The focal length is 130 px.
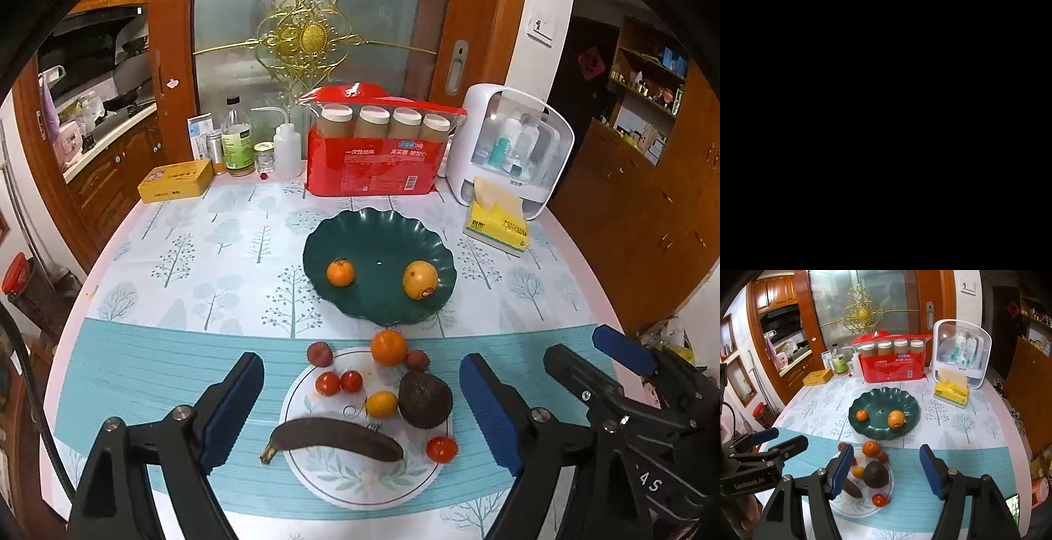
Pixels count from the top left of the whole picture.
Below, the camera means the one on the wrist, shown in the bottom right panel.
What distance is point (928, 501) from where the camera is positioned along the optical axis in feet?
0.77

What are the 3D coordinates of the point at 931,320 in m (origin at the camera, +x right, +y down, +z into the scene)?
(0.231, -0.473, 0.491)

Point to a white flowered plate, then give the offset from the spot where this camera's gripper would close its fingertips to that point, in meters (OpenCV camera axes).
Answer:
(853,507), offset (-0.083, 0.193, 0.109)

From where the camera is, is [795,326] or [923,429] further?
[795,326]

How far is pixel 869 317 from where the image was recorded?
53.1 cm

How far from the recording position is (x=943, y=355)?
474 mm

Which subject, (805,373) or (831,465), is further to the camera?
(805,373)

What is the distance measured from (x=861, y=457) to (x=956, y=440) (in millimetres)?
285

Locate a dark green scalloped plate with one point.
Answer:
(884, 394)

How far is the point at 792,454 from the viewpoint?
99 mm

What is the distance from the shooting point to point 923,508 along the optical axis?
22.3 cm

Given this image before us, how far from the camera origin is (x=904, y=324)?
56.4 cm

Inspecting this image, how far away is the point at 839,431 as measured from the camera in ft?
1.34

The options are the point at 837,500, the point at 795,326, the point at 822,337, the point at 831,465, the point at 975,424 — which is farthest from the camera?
the point at 795,326

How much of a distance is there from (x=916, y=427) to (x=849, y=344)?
631 millimetres

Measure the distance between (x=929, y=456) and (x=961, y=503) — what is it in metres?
0.05

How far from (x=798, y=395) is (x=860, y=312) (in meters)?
0.59

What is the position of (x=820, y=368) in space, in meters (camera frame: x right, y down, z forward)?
(-0.478, -0.324, 0.788)

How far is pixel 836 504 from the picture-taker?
24.2 cm
